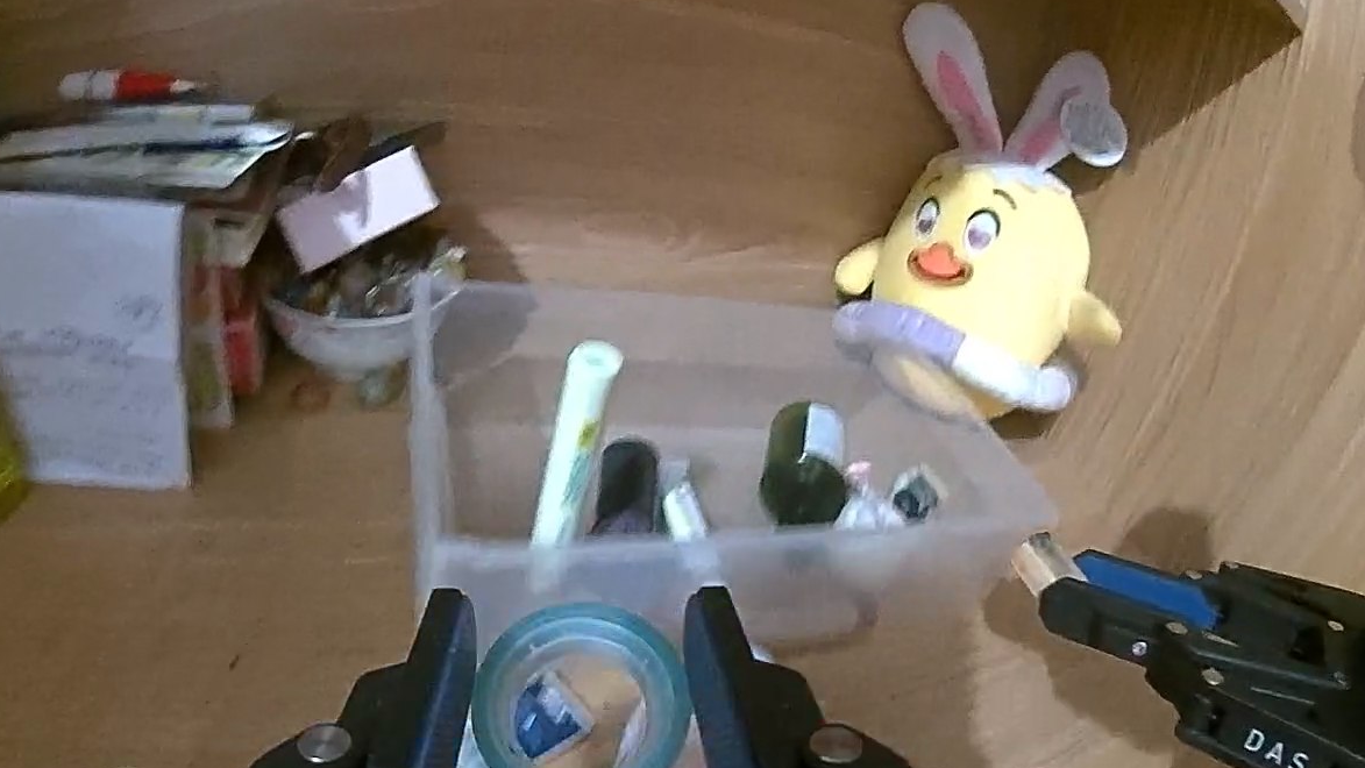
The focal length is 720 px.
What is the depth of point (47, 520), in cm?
24.8
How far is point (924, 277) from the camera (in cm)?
40.2
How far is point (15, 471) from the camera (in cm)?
25.2
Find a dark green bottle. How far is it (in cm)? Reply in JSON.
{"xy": [805, 488], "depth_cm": 30.4}
